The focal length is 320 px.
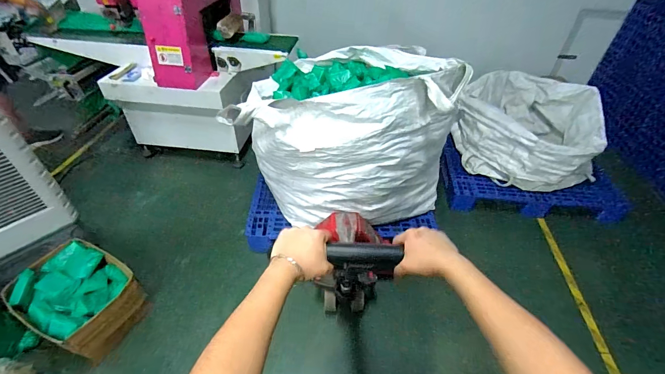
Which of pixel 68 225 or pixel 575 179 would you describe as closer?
pixel 68 225

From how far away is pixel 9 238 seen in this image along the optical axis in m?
1.360

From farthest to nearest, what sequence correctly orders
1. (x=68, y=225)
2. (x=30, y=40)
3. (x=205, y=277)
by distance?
(x=30, y=40) > (x=205, y=277) > (x=68, y=225)

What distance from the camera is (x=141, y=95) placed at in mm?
1944

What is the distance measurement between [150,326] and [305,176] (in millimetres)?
1106

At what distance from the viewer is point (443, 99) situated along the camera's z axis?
4.215 ft

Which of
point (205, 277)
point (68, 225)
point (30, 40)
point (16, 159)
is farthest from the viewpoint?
point (30, 40)

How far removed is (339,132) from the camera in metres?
1.400

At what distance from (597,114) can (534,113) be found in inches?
17.14

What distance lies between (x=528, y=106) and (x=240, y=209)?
233.0 cm

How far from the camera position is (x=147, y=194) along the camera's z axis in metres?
2.292

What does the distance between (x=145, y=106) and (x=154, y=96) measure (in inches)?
5.87

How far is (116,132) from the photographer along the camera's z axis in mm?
2368

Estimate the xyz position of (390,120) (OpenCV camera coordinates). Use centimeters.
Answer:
(25.6, -29.7, 141.2)

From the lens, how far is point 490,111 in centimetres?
214.7

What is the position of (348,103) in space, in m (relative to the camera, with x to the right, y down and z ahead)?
(0.067, -0.354, 1.342)

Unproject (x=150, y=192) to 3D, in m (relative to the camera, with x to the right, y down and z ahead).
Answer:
(-1.319, 0.038, 2.307)

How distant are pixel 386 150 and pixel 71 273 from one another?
1.542 metres

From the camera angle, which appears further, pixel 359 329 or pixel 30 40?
pixel 30 40

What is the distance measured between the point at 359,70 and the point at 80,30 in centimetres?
191.7

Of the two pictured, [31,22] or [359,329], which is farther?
[31,22]

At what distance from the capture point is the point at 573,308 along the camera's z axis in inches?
63.47

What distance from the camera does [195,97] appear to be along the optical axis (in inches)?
77.25
